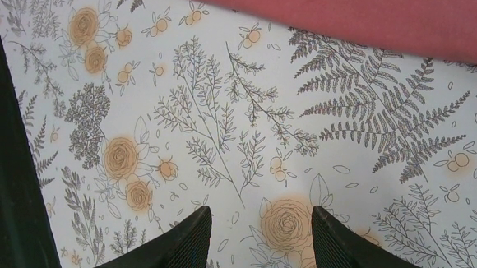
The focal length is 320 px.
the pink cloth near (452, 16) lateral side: right
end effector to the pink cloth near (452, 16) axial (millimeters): 131
